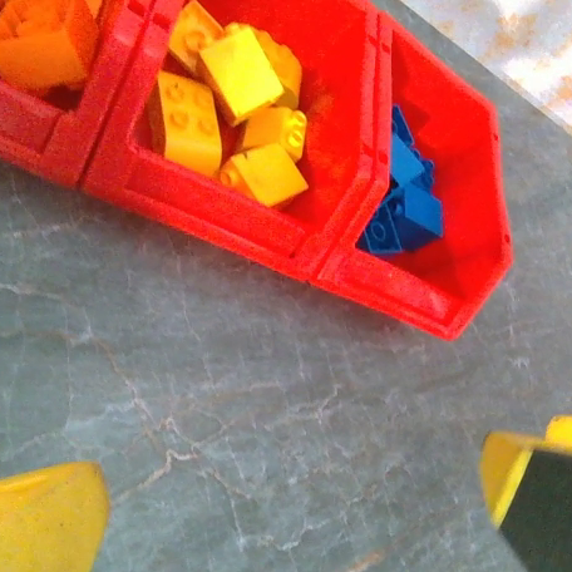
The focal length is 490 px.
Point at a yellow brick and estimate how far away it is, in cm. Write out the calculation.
Pixel: (262, 172)
Opposite edges: (246, 152), (277, 205)
Apparent size = √((277 - 246)² + (205 - 152)²) = 61 px
Real size ≈ 3.3 cm
Depth = focal length · real size / apparent size = 490 · 3.3 / 61 = 26.5 cm
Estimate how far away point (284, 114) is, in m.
0.297
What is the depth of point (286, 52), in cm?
32.9
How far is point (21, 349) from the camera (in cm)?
20.3
